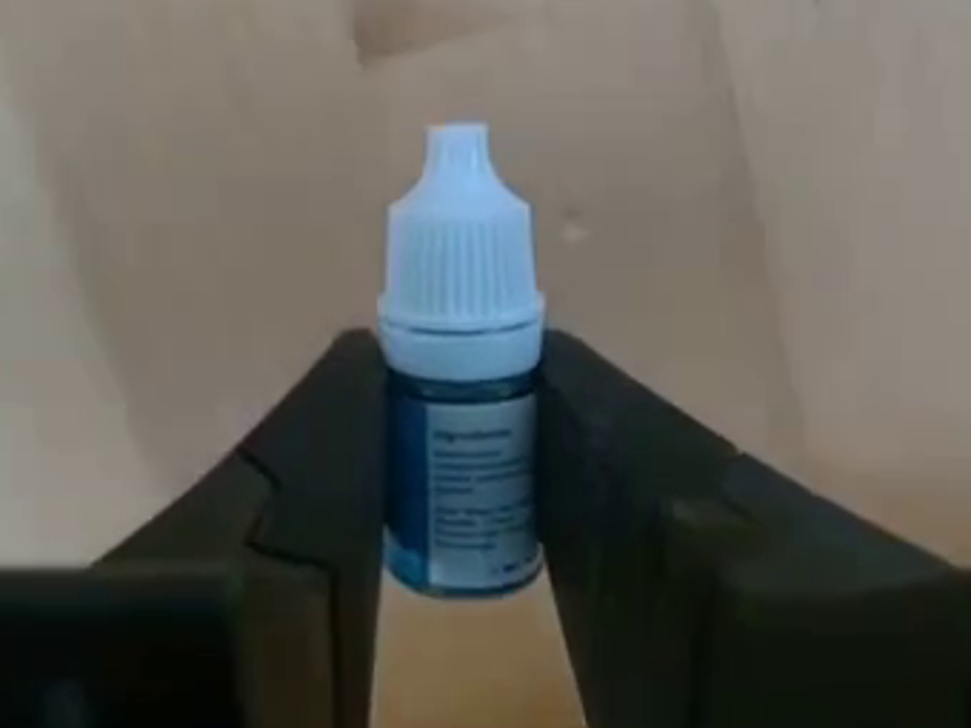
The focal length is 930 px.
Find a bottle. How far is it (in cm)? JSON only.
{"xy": [458, 304], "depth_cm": 9.0}
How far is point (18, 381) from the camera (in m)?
0.134
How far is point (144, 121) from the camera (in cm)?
12.7
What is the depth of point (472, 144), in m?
0.095
